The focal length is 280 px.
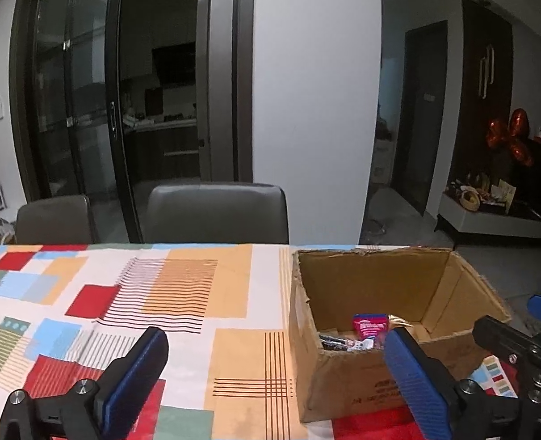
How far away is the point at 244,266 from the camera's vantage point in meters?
0.552

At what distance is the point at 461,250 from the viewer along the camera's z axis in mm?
2017

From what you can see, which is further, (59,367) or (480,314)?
(59,367)

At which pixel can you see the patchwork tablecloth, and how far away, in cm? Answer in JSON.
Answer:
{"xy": [190, 289], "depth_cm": 48.6}

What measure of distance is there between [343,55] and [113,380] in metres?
1.379

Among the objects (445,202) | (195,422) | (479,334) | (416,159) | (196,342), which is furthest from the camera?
(416,159)

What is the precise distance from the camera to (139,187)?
10.575 feet

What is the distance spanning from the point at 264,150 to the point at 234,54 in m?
0.506

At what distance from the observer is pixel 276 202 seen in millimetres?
678

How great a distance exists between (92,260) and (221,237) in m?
0.337

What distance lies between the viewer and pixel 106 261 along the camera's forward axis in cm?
56.3

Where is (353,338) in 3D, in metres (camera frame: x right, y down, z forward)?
(0.122, 0.172, 0.364)

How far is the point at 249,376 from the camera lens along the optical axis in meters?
0.324

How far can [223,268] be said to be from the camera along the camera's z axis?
547mm

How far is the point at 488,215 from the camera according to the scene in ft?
6.016

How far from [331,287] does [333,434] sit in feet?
0.623

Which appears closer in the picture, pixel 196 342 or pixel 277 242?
pixel 196 342

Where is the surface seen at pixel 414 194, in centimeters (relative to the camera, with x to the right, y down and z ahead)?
(167.0, -33.7, 288.7)
